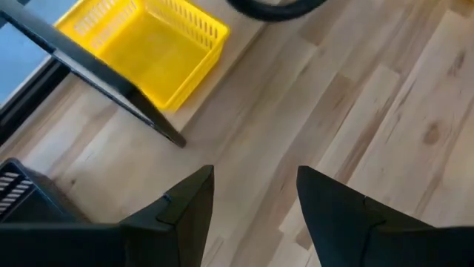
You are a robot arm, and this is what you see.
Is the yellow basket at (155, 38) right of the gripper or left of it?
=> Left
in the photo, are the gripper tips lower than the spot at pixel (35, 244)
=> No
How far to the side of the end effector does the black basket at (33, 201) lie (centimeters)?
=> Left: 25.4 cm
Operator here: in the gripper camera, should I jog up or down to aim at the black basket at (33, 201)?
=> Down
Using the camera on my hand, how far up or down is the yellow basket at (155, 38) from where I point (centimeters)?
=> Up: 6.9 cm
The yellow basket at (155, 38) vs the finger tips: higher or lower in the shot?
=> Higher
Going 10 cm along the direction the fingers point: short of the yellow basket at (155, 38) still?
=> Yes
